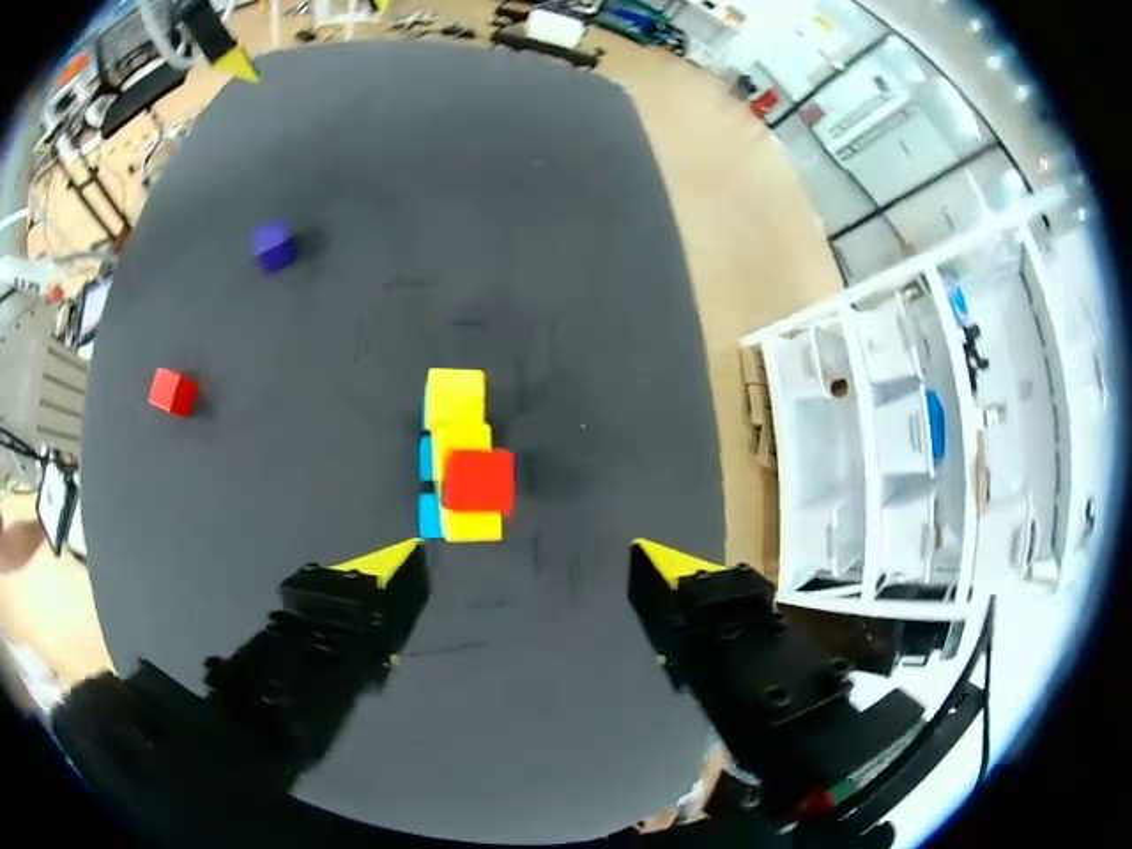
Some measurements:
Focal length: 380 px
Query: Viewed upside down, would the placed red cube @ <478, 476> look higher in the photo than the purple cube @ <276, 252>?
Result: yes
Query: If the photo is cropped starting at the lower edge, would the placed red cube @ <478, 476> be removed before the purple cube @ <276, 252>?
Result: yes
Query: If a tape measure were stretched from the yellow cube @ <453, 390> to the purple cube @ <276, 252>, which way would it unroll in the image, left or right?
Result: left
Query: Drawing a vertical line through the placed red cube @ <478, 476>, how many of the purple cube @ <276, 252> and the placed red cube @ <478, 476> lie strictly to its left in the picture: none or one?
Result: one
